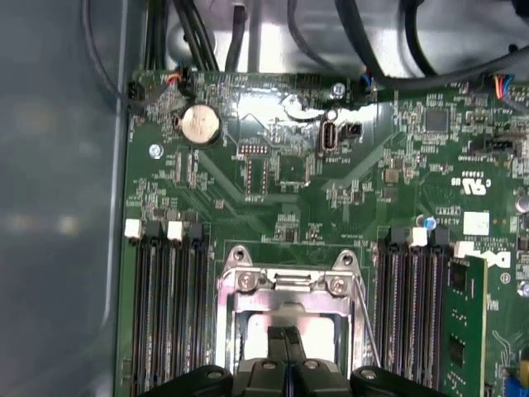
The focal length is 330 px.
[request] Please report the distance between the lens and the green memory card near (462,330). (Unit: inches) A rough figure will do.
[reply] I'd estimate 6 inches.
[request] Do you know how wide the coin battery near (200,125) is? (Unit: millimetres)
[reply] 20 millimetres
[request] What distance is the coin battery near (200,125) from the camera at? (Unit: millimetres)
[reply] About 166 millimetres from the camera.
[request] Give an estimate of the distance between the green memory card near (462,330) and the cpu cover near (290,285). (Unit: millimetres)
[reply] Roughly 80 millimetres.
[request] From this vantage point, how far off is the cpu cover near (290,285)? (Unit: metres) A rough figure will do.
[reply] Looks like 0.16 metres.
